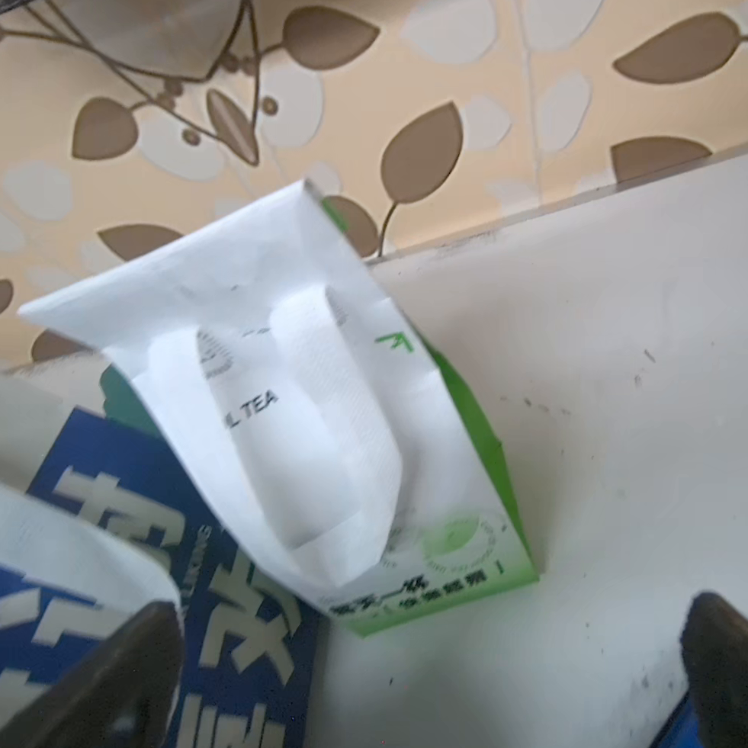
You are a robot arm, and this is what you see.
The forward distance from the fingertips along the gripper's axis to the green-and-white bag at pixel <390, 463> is 120mm.
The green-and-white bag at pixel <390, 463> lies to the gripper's left.
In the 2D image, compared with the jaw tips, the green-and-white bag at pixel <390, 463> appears higher.
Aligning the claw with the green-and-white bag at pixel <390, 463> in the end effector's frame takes 16mm left and 61mm down.
